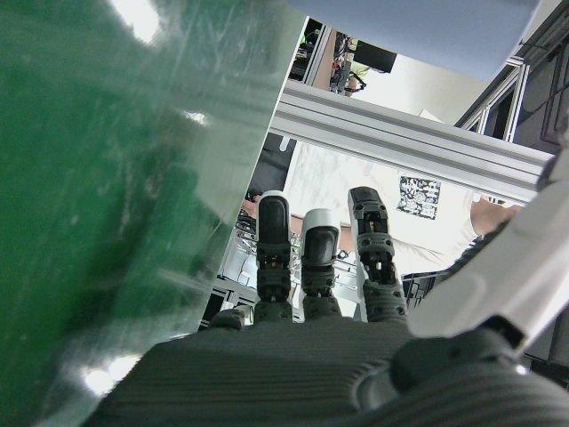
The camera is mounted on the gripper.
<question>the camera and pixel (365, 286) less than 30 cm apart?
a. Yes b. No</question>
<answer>a</answer>
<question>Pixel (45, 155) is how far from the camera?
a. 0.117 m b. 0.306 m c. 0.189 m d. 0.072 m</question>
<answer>d</answer>
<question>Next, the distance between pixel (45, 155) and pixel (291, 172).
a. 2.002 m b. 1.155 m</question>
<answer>b</answer>
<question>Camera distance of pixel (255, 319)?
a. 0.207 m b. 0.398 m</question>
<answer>a</answer>
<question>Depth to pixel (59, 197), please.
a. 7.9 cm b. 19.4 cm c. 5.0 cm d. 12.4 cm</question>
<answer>a</answer>
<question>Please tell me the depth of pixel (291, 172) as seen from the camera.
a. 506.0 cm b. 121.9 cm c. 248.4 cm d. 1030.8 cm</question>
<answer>b</answer>
